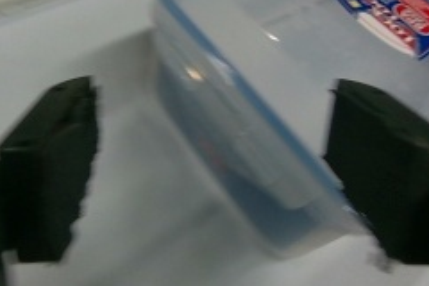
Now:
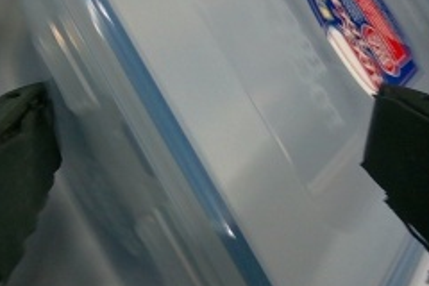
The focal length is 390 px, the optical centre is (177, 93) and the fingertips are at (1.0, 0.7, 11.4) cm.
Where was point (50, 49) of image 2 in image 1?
[180, 57]
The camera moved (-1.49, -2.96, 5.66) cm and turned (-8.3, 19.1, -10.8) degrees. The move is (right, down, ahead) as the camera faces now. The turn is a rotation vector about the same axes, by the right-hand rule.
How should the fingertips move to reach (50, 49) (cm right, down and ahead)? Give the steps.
In image 1: (180, 57)
Lens distortion: small
With the camera's turn undone = (180, 57) rotated by (8.3, -19.1, 10.8) degrees = (57, -16)
Disparity in y = -16 - 49 = -65 px
Pixels from centre = -16 - 93 = -109 px
Depth = (focal length * move down - pixels from centre * move ahead) / disparity = (390 * (-2.96) - (-109) * 5.66) / (-65) = (-1154.4 - (-616.94)) / (-65) = -537.46 / (-65) = 8.3 cm
Right of the camera = (x - centre x) * depth / focal length = (50 - 177) * 8.3 / 390 = -2.7 cm
Down from the camera = (y - centre y) * depth / focal length = (49 - 93) * 8.3 / 390 = -0.9 cm
From the fingertips = (right, down, depth) - fingertips = (-2.7, -0.9, 8.3) - (1.0, 0.7, 11.4) = (-3.7, -1.6, -3.1) cm
Between the fingers? no
